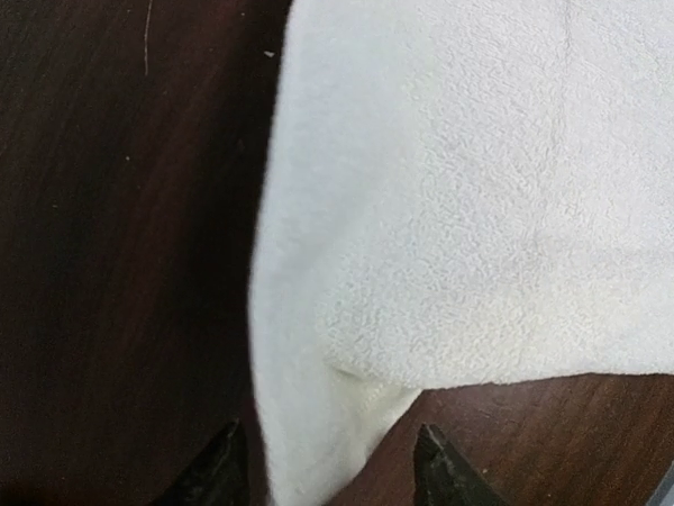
**Question:** Where does the towel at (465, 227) sit, left or right, with respect to the gripper? Reply in plain English.
**Answer:** Looks like right.

**Question:** What's the along-axis gap between the gripper tips and the towel? Reply in plain English.
**Answer:** The towel: 6.1 cm.

